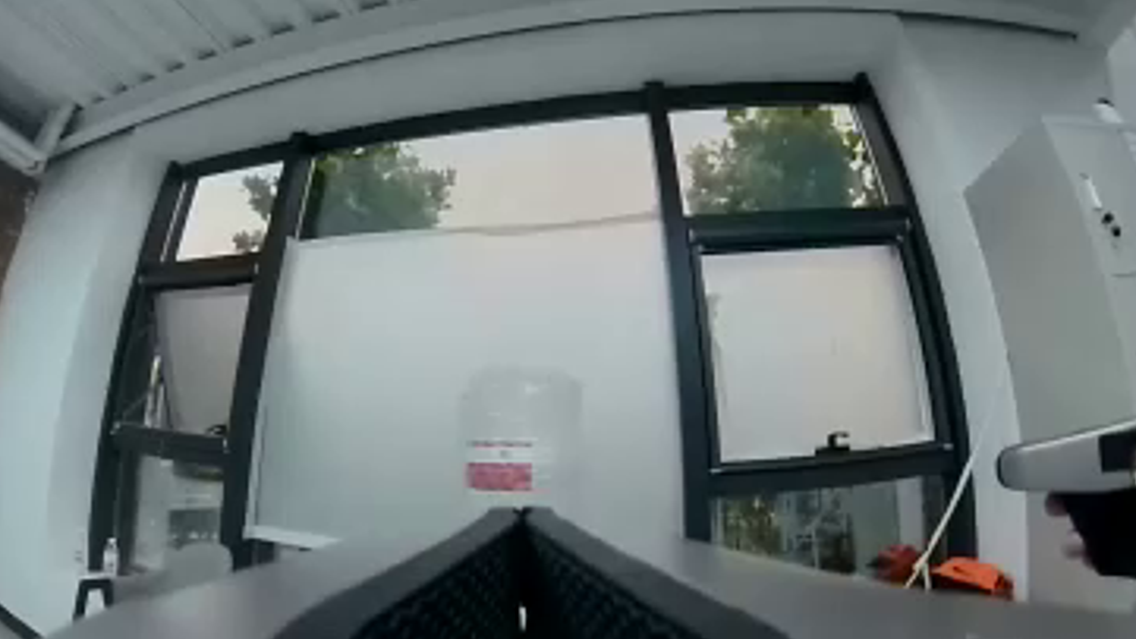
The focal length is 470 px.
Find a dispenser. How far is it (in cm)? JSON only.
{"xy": [514, 429], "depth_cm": 92.3}
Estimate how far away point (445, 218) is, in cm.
188.9
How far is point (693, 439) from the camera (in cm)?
134.6
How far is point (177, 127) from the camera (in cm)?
209.1
